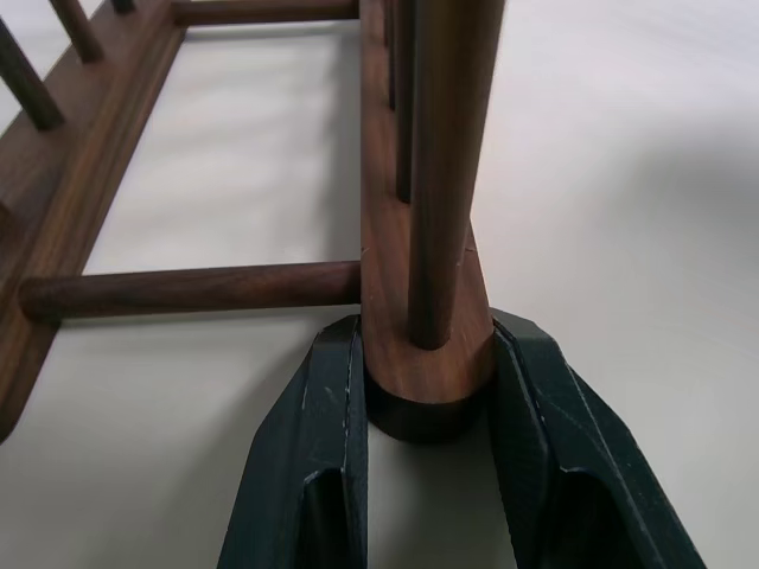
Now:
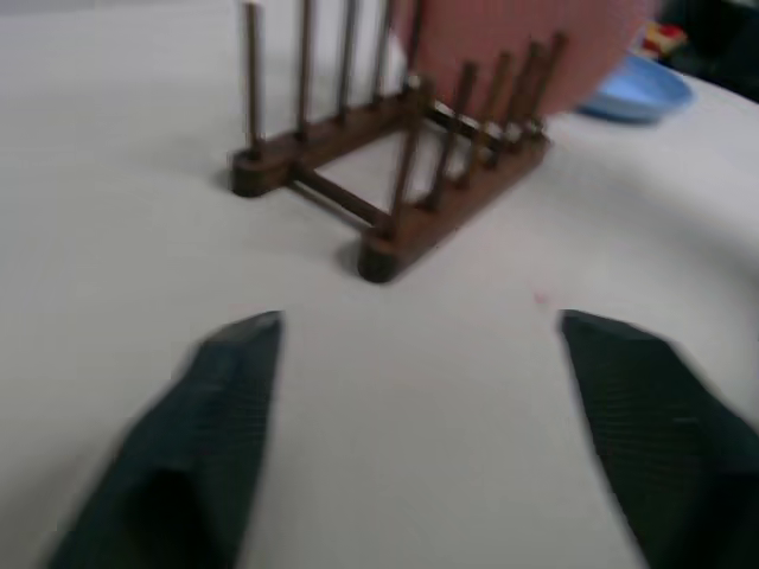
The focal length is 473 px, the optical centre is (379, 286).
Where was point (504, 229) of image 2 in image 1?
[668, 201]
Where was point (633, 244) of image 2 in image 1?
out of view
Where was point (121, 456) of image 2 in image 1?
on the gripper
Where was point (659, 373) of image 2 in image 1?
on the gripper
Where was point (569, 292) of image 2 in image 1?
out of view
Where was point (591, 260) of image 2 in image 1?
out of view
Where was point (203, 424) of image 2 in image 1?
on the gripper
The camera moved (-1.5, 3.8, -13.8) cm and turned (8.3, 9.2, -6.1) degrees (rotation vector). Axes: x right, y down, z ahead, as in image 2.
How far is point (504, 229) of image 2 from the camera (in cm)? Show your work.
Match in image 1: (668, 201)
Lens distortion: small
Corrected for the turn = (668, 201) rotated by (-8.3, -9.2, 6.1) degrees = (573, 299)
Disparity in y = 299 - 229 = 70 px
Pixels from centre = 299 - 286 = 13 px
Depth = (focal length * move down - pixels from centre * move ahead) / disparity = (473 * 3.8 - 13 * (-13.8)) / 70 = (1797.4 - (-179.4)) / 70 = 1976.8 / 70 = 28.2 cm
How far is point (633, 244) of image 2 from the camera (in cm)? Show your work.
Match in image 1: out of view, so can't triangulate
Estimated depth ≈ 29.9 cm
